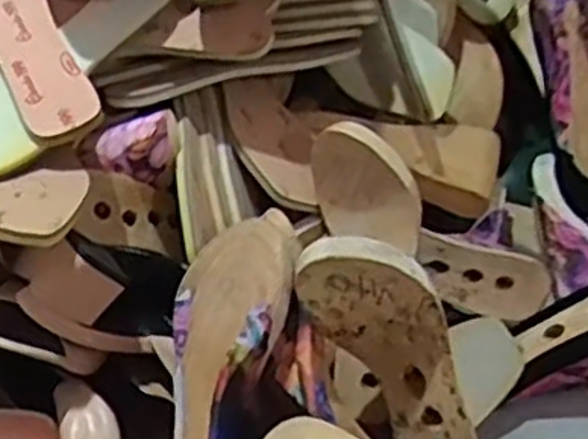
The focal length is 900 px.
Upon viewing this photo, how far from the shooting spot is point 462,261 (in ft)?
2.54

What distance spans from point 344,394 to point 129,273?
7.95 inches

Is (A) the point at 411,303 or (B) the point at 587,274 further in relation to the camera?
(B) the point at 587,274

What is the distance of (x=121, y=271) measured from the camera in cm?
65.0

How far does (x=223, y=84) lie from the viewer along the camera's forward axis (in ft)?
2.63

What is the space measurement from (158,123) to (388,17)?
0.26 meters

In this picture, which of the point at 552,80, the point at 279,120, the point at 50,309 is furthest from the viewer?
the point at 552,80

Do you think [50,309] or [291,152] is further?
[291,152]

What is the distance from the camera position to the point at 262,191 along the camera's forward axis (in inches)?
30.14

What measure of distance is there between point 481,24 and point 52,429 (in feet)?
2.06

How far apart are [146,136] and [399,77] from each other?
0.26 meters

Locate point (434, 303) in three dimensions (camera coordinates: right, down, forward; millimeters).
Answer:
(97, 59, 640)

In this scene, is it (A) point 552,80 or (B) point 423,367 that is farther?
(A) point 552,80

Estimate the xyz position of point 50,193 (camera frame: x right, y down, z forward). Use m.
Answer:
(-0.174, -0.019, 0.631)

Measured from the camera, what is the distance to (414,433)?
664 mm

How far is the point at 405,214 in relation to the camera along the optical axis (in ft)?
2.40

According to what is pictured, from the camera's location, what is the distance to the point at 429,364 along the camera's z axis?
66.1 centimetres

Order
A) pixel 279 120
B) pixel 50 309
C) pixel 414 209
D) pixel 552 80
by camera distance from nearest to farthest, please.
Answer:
pixel 50 309
pixel 414 209
pixel 279 120
pixel 552 80

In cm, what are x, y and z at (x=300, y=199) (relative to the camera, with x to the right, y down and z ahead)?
(0.5, -1.7, 75.0)

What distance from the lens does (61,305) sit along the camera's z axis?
0.63 m

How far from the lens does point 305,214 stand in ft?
2.48

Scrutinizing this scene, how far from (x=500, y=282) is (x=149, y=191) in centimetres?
30.7

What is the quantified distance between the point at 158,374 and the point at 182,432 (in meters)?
0.08
